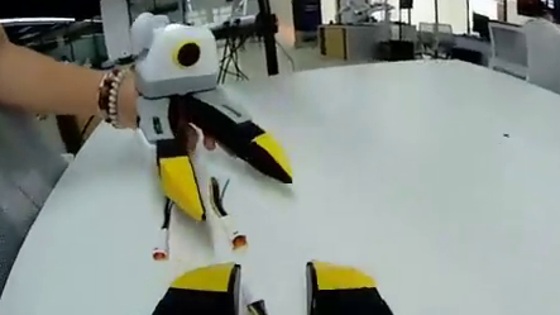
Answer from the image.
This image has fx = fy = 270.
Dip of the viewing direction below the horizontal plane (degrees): 29
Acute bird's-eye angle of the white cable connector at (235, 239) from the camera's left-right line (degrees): 70
